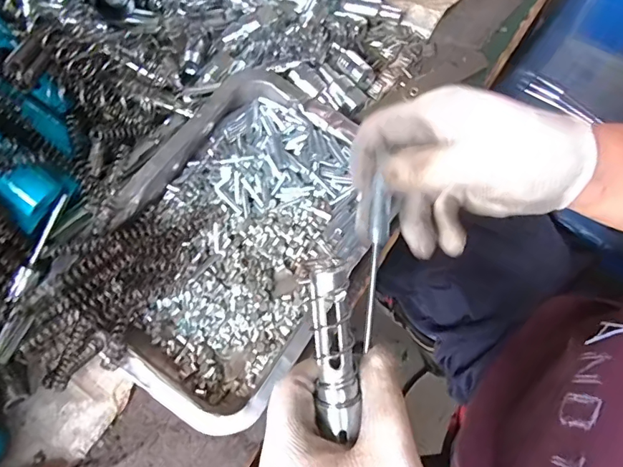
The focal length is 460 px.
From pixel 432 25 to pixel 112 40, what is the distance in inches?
11.40

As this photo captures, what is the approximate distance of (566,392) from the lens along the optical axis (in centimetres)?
27.7

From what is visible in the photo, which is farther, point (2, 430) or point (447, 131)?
point (2, 430)

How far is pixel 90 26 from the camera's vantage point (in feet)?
1.252

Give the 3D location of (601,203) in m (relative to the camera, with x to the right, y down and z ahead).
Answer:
(0.182, -0.019, 0.289)

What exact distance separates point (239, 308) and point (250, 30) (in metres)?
0.245

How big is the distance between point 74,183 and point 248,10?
22.1 centimetres

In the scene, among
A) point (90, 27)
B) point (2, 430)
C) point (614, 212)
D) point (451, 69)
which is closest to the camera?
point (614, 212)

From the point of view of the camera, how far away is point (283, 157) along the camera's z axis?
388 millimetres

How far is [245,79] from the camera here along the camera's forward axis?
0.392 meters

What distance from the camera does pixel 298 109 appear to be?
398 mm

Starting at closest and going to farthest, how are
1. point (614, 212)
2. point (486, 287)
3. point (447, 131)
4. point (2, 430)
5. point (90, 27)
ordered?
point (447, 131) → point (614, 212) → point (2, 430) → point (90, 27) → point (486, 287)

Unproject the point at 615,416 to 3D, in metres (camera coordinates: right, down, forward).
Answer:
(0.159, 0.095, 0.241)

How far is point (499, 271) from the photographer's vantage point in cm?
49.1

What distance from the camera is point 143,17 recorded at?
0.402m

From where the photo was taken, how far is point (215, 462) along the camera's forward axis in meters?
0.325

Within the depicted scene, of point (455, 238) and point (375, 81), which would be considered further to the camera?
point (375, 81)

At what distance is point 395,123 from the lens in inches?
10.44

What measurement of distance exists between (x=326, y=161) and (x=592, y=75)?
0.626 metres

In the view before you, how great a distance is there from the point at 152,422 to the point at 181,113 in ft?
0.803

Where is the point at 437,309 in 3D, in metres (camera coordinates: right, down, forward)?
(0.153, 0.092, 0.560)

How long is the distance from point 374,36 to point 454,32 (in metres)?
0.075

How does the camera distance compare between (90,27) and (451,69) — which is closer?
(90,27)
